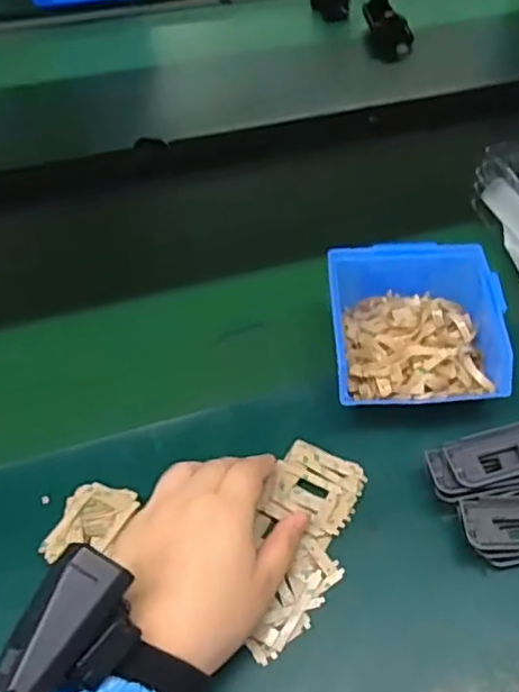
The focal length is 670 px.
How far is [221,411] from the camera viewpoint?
1.642ft

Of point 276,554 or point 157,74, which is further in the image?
point 157,74

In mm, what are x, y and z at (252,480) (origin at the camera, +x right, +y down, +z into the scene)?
(-2, 83, 396)

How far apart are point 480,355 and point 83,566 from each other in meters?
0.316

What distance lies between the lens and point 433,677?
1.196 feet

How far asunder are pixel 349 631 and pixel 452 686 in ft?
0.227

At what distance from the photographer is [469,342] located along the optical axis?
49.1 cm

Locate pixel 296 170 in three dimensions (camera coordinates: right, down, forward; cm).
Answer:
(4.4, -17.5, 71.8)

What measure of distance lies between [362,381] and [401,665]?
191 millimetres

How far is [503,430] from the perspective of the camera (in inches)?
17.16

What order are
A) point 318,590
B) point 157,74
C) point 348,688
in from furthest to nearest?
point 157,74, point 318,590, point 348,688

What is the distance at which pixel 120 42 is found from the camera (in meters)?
0.927

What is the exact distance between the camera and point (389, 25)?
32.71 inches

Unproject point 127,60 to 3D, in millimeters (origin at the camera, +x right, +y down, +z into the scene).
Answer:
(-153, -350, 935)

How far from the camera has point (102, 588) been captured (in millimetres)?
319

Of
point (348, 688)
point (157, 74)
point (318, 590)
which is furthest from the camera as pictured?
point (157, 74)

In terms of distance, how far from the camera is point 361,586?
0.404 metres

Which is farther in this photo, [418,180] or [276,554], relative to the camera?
[418,180]

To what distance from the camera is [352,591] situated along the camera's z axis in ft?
1.323

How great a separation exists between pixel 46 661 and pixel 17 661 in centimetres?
1.2

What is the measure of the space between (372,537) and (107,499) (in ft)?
0.577

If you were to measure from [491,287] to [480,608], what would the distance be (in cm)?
23.1
